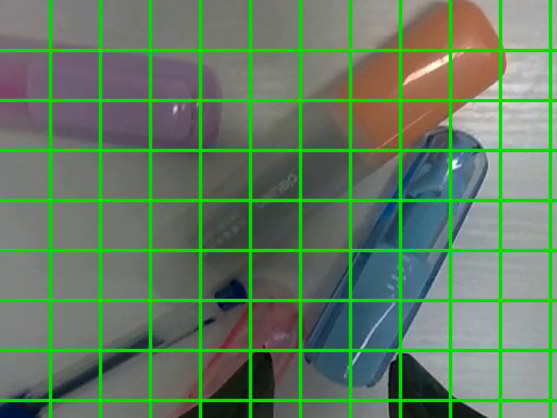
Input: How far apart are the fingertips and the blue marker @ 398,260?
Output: The blue marker @ 398,260 is 1.5 inches away.
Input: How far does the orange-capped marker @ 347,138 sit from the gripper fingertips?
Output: It's 2.4 inches.
